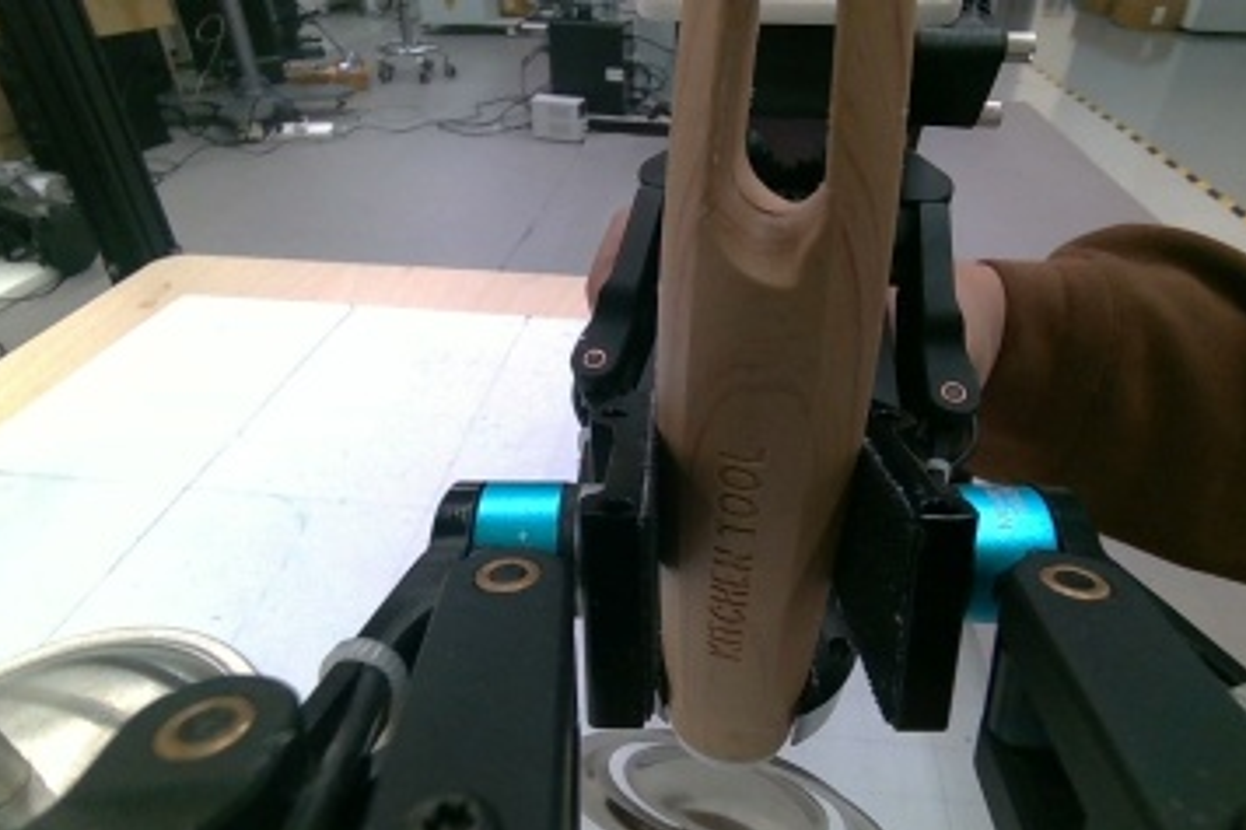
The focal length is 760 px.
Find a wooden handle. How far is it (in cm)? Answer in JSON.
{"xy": [771, 264], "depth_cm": 7.8}
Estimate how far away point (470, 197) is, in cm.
237.5
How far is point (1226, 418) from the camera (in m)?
0.246
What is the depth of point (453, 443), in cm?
40.9
